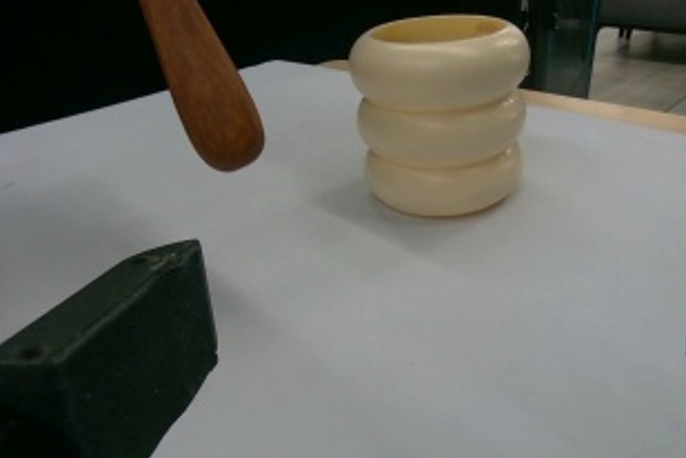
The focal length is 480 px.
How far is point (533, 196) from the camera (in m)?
0.312
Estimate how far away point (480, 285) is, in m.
0.242
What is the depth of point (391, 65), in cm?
24.7
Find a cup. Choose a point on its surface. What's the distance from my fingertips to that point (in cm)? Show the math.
Where the fingertips would meet: pixel (454, 292), depth ~ 11.2 cm
Cup: pixel (438, 67), depth ~ 24.1 cm
Forward = object depth - fingertip depth = 24.1 - 11.2 = 12.9 cm
Right of the fingertips ~ 0.2 cm
Down from the fingertips ~ -10.5 cm
Distance = sqrt(forward**2 + right**2 + down**2) = sqrt(12.9**2 + 0.2**2 + (-10.5)**2) = 16.6 cm
